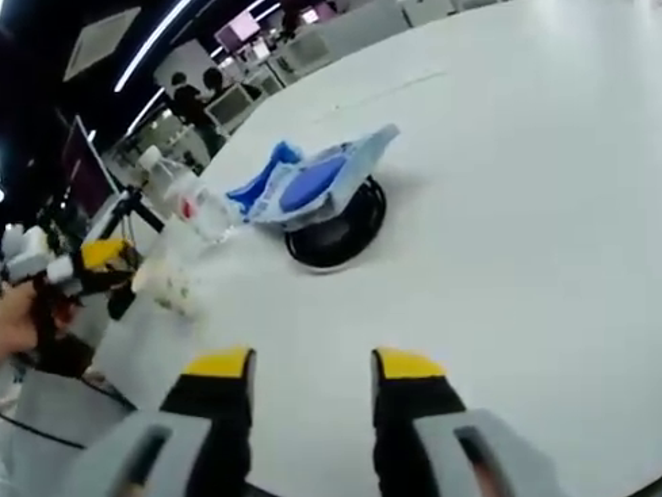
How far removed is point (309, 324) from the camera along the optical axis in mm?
227

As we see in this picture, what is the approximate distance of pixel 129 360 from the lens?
34.2 centimetres

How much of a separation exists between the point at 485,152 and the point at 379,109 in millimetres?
244

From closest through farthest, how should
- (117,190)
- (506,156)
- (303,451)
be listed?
1. (303,451)
2. (506,156)
3. (117,190)

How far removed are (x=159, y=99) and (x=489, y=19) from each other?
18.554 feet

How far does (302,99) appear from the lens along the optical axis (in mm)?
750

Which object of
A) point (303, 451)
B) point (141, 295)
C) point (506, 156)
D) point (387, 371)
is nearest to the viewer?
point (387, 371)

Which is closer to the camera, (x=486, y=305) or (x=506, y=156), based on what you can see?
(x=486, y=305)

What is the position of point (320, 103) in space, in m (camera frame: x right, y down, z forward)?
(-0.022, -0.351, 0.626)

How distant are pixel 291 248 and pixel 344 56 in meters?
1.328

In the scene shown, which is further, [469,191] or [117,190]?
[117,190]

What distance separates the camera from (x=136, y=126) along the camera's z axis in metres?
4.153

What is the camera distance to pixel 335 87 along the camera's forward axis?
2.167 feet

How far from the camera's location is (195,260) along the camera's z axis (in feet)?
1.396

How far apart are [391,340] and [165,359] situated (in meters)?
0.283

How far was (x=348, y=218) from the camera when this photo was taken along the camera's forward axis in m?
0.276

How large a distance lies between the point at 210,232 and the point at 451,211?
320 mm

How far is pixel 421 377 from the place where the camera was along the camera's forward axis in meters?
0.090

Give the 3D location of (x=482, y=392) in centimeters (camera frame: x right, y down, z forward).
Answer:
(8.5, 8.1, 12.8)

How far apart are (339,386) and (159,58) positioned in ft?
19.698

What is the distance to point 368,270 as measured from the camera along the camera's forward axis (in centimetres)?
23.2

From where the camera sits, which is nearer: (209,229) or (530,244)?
(530,244)

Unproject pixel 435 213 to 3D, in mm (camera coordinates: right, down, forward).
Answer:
(90, -29, 231)
